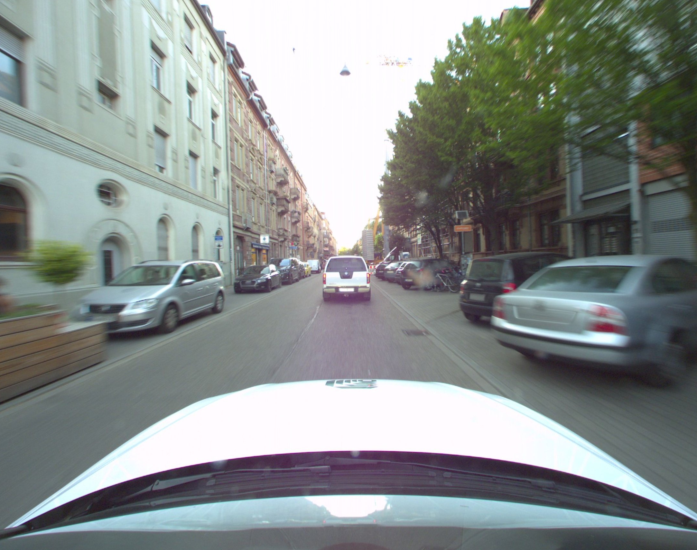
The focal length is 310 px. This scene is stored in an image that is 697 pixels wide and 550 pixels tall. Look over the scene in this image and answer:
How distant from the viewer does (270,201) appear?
1258 inches

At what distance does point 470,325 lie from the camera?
23.4ft

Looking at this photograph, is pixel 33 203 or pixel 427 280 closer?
pixel 33 203

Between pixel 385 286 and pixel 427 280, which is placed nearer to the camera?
pixel 427 280

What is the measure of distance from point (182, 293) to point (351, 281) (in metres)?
5.55

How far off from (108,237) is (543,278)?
41.5ft

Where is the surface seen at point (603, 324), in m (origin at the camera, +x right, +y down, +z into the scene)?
(2.67, 0.51, 3.33)

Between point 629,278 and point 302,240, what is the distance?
54.4 meters

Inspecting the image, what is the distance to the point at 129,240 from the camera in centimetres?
1134

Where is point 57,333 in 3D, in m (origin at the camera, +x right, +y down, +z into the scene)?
(-3.87, 0.76, 4.15)

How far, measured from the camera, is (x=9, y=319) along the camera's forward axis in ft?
11.8

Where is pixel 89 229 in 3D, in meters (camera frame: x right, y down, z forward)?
(-8.08, -1.42, 9.59)

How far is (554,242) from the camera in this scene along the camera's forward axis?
21075mm

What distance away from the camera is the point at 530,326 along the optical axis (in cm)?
391

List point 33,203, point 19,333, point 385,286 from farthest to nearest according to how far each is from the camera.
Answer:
point 385,286
point 33,203
point 19,333

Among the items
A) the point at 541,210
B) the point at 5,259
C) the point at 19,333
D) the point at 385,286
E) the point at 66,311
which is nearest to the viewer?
the point at 19,333

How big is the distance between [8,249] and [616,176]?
23171 mm

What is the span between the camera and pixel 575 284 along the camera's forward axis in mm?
3903

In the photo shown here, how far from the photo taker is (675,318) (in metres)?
3.62

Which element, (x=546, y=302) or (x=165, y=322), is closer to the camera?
(x=546, y=302)

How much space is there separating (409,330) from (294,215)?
134 feet

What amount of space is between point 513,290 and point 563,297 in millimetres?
836

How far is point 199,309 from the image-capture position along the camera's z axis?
27.5 feet
